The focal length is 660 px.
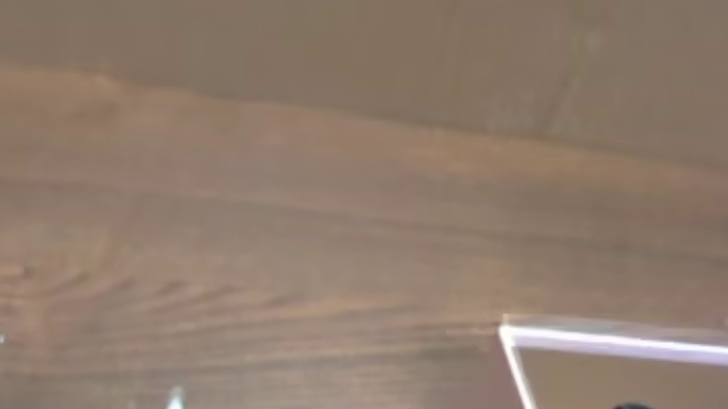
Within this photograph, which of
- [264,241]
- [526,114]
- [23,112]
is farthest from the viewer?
[526,114]

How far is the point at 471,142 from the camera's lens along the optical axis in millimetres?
677

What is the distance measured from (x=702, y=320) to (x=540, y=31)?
11.22 inches

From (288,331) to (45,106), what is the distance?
0.974 ft

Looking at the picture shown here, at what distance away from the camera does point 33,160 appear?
18.68 inches

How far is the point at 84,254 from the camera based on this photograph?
419 mm

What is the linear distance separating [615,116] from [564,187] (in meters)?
0.11

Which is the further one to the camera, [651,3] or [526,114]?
[526,114]

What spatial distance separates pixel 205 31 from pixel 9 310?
308mm

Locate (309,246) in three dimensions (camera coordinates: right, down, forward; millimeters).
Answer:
(-42, 31, 490)

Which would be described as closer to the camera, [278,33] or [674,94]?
[278,33]

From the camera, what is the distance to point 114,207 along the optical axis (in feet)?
1.51

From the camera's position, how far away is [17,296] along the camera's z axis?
1.238ft

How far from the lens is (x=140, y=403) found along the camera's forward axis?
35.0 cm

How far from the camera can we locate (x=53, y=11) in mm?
538

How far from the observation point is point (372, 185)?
0.57m

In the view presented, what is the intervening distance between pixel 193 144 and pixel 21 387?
263 millimetres

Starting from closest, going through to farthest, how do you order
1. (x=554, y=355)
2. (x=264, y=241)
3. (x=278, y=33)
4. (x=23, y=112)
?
(x=554, y=355) → (x=264, y=241) → (x=23, y=112) → (x=278, y=33)

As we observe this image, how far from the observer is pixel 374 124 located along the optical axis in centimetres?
65.5

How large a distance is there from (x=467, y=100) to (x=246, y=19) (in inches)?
9.21

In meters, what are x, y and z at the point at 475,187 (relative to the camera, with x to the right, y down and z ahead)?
(0.099, -0.016, 0.618)

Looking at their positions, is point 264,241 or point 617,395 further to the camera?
point 264,241

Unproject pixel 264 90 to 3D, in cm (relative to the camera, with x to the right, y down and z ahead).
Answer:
(-9.6, -11.0, 62.3)
